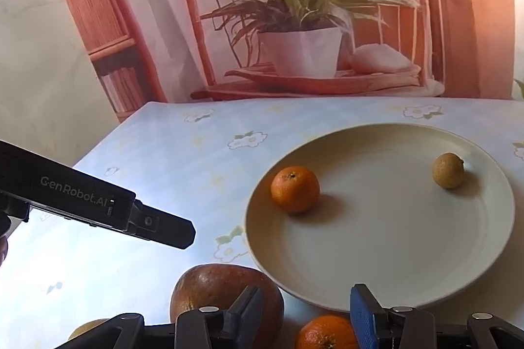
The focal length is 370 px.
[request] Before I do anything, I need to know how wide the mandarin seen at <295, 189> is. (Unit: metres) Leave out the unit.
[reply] 0.039
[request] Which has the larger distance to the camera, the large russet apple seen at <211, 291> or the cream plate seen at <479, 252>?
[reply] cream plate
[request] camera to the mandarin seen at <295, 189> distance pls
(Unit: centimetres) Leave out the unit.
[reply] 27.6
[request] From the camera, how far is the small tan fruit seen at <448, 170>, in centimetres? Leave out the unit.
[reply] 26.4
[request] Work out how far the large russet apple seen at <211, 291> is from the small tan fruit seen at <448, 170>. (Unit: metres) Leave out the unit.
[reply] 0.194
